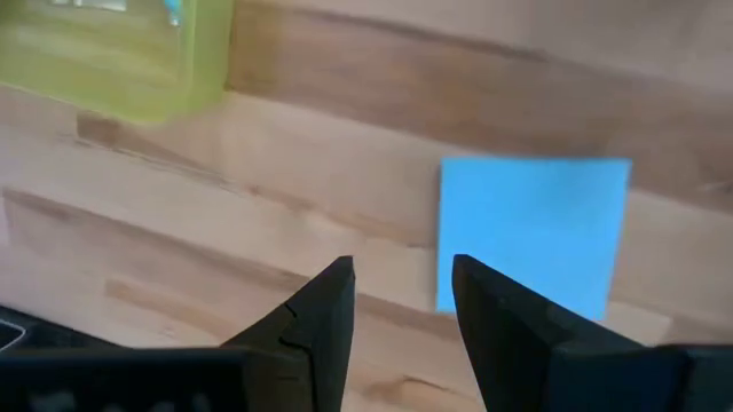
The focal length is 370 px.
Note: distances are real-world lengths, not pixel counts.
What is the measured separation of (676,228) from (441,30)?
134 mm

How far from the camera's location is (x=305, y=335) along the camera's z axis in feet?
0.202

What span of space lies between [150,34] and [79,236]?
13.3 centimetres

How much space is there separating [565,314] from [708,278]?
0.152 meters

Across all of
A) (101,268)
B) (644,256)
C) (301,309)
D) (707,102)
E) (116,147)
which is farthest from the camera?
(101,268)

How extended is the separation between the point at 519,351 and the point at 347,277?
0.041m

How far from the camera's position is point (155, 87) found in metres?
0.183

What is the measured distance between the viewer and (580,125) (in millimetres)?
156

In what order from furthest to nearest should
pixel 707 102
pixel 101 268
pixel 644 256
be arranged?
1. pixel 101 268
2. pixel 644 256
3. pixel 707 102

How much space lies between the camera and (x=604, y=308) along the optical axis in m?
0.180

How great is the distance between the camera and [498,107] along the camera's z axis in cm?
16.0

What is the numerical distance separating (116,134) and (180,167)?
3.9 cm

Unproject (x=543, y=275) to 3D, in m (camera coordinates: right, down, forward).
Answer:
(0.083, 0.033, 0.180)

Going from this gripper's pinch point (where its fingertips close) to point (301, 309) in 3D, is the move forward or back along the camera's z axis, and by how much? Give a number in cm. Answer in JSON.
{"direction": "back", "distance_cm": 3.8}

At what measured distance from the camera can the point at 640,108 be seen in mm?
150

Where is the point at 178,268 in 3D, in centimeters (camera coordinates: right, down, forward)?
(-11.5, 3.6, 21.8)

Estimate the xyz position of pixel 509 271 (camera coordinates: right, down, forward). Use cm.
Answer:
(6.7, 3.2, 18.3)

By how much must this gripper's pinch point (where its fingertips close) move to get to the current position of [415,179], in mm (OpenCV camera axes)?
(9, -32, 67)

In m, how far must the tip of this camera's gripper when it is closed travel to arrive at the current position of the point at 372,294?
0.097

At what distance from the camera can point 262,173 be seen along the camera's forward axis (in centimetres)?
18.9

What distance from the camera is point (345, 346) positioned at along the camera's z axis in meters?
0.087

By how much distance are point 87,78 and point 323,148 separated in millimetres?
129

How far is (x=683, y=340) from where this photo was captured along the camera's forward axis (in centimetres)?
17.8

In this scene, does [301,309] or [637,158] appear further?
[637,158]

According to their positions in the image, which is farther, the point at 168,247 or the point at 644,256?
the point at 168,247

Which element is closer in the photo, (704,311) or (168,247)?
(704,311)

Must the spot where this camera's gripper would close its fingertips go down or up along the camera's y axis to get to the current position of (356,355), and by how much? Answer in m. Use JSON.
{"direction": "down", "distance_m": 0.068}
